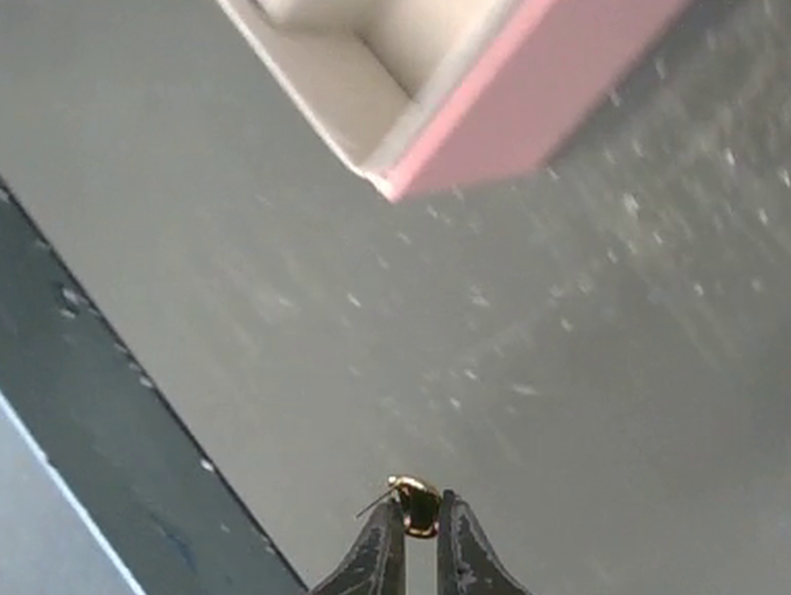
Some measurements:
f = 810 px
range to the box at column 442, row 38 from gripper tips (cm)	13
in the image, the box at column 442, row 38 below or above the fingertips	above
